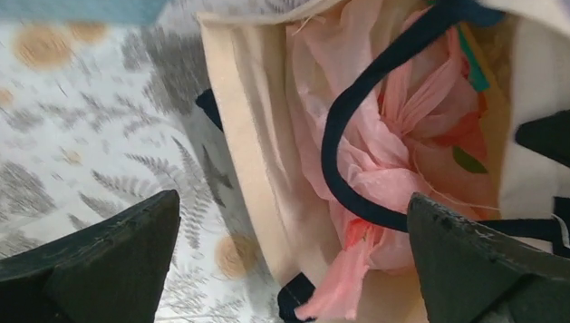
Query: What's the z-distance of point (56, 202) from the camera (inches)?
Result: Roughly 11.7 in.
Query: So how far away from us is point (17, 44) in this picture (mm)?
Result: Roughly 307 mm.
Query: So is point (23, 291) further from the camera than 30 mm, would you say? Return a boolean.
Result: True
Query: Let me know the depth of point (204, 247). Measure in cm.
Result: Roughly 34.5 cm.
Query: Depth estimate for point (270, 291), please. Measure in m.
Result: Roughly 0.366 m.
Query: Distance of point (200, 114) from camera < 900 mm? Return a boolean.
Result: True
